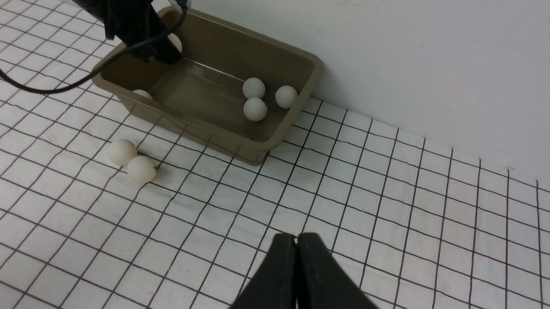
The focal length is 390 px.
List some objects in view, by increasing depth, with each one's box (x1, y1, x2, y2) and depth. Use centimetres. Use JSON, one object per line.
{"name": "white ball", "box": [126, 156, 156, 185], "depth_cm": 56.6}
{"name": "white ball", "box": [107, 139, 137, 166], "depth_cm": 59.2}
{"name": "white ball", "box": [243, 97, 267, 121], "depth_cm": 64.7}
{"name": "white ball", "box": [275, 85, 298, 109], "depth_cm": 67.3}
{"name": "white ball", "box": [243, 78, 266, 99], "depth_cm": 68.2}
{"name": "brown plastic bin", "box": [93, 10, 323, 164], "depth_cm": 70.4}

